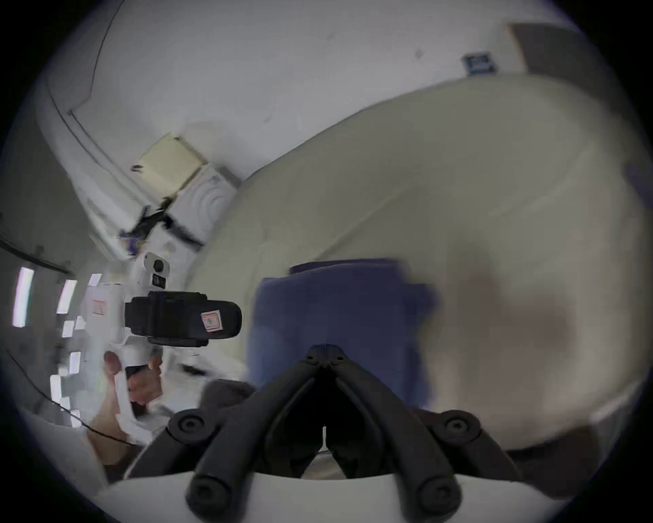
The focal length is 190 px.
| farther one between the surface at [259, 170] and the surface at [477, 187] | The surface at [259, 170] |
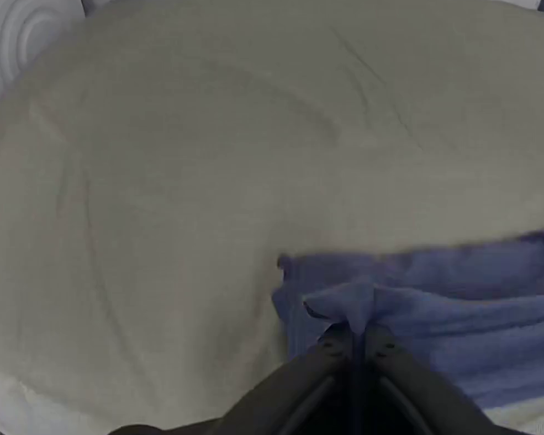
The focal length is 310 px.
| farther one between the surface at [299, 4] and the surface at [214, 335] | The surface at [299, 4] |
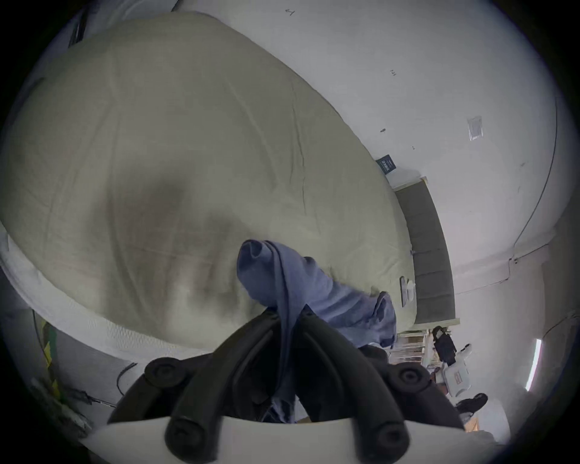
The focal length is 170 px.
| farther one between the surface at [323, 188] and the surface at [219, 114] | The surface at [323, 188] |
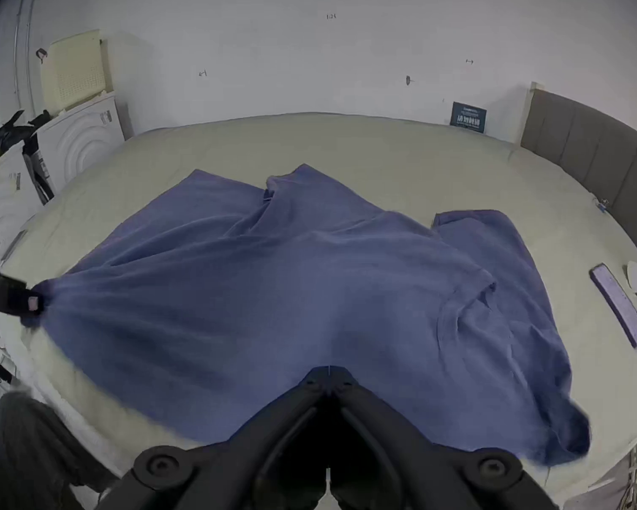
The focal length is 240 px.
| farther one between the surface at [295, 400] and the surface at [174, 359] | The surface at [174, 359] |
